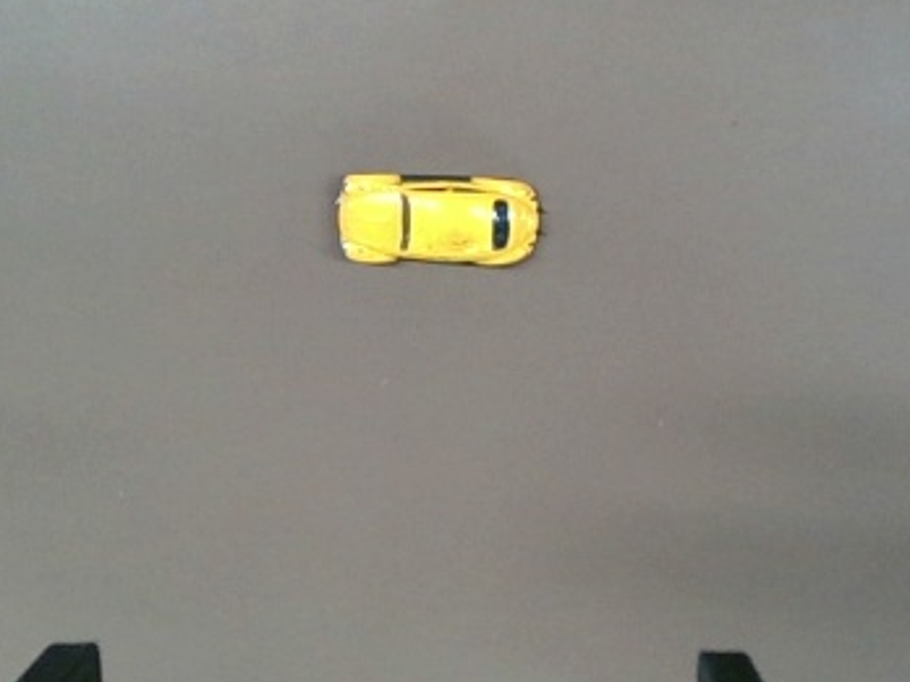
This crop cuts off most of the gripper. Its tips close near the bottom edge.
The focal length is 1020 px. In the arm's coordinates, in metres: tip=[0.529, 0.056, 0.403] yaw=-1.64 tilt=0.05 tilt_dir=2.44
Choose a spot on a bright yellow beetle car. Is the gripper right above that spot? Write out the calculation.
Bright yellow beetle car: at (458, 220)
Where the gripper would land: (470, 296)
Offset right in the picture ~ -0.004 m
Offset up in the picture ~ 0.045 m
Picture right, in the arm's axes = (cos(yaw), sin(yaw)) = (cos(-1.64), sin(-1.64)) = (-0.069, -0.998)
Picture up, in the arm's axes = (-sin(yaw), cos(yaw)) = (0.998, -0.069)
Move = offset right * picture right + offset up * picture up = -0.004 * (-0.069, -0.998) + 0.045 * (0.998, -0.069) = (0.045, 0.001) m
Goal = tip + move = (0.529, 0.056) + (0.045, 0.001) = (0.574, 0.057) m
Distance to move = sqrt(0.045**2 + 0.001**2) = 0.045 m
Lined up (within 0.02 m)? 0.045 >= 0.02, so no
